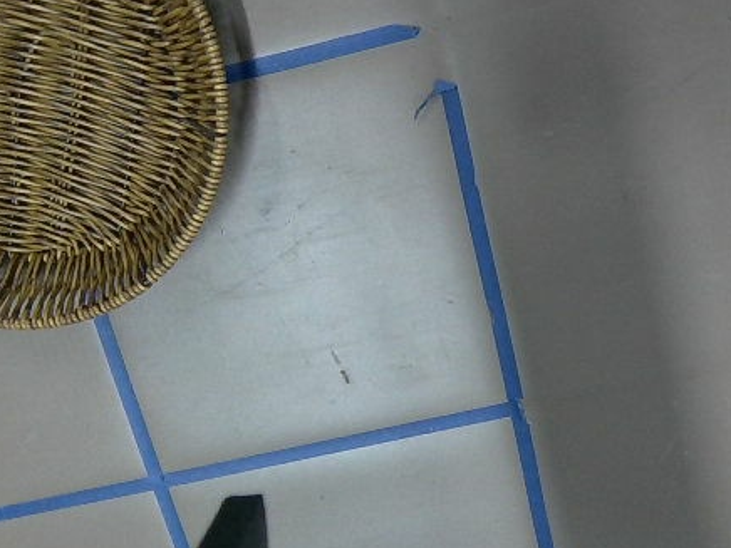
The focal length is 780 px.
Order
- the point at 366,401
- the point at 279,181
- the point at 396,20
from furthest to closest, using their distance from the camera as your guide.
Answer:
1. the point at 366,401
2. the point at 279,181
3. the point at 396,20

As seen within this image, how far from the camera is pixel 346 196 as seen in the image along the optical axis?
0.451 m

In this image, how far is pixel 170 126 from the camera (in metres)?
0.440

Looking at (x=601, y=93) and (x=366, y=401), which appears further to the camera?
(x=366, y=401)

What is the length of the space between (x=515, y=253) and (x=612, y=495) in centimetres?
17.3

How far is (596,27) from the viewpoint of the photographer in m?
0.416

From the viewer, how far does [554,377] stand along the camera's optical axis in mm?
470

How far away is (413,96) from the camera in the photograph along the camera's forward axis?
1.424 ft

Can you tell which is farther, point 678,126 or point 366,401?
point 366,401

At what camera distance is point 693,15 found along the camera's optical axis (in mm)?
411

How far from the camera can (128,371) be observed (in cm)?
49.0

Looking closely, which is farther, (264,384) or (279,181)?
(264,384)

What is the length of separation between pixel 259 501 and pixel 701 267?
1.219 feet

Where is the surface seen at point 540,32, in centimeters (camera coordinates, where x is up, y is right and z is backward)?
(13.3, 9.6, -42.0)

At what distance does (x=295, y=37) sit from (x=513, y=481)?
0.987 ft

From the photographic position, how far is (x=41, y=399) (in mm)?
499

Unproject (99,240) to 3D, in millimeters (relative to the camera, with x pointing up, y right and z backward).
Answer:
(20, -153, -463)

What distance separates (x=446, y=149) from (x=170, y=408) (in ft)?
0.768

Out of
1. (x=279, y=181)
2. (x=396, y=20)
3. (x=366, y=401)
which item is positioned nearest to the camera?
(x=396, y=20)

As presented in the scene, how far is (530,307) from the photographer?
1.509 ft

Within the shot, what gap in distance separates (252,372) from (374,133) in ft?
0.542

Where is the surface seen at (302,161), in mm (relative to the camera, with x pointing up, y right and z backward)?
(64, -36, -448)

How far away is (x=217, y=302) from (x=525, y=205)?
193 millimetres
